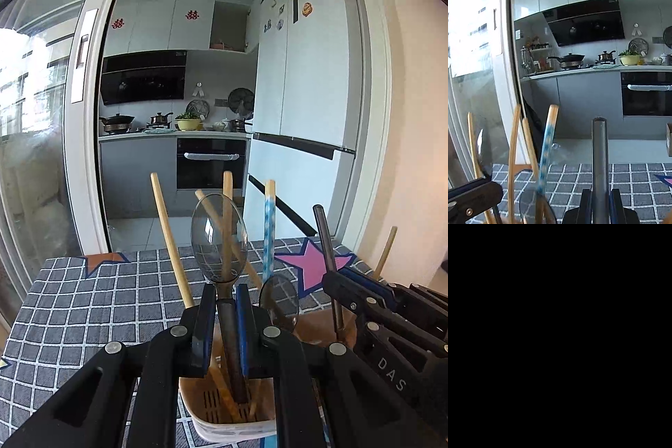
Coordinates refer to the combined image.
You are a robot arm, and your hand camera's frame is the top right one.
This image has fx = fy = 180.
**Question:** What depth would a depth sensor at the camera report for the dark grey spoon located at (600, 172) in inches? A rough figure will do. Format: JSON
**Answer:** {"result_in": 5}

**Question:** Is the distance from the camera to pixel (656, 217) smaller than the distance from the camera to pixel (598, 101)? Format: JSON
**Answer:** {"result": true}

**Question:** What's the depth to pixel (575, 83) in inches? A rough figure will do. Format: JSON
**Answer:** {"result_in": 75}

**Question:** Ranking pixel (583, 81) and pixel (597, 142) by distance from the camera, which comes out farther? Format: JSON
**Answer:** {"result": "pixel (583, 81)"}

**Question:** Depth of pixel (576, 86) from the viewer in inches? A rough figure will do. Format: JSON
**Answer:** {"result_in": 75}

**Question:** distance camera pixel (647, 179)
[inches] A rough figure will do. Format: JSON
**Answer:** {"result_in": 14}

